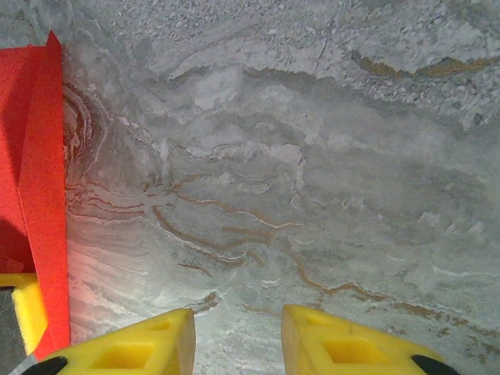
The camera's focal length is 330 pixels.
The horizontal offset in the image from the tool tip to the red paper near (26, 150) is 0.112 meters left.
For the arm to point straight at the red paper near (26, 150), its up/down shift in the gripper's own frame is 0.023 meters up.
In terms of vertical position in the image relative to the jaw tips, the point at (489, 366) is further down.
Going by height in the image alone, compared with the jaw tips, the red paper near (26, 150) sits higher.
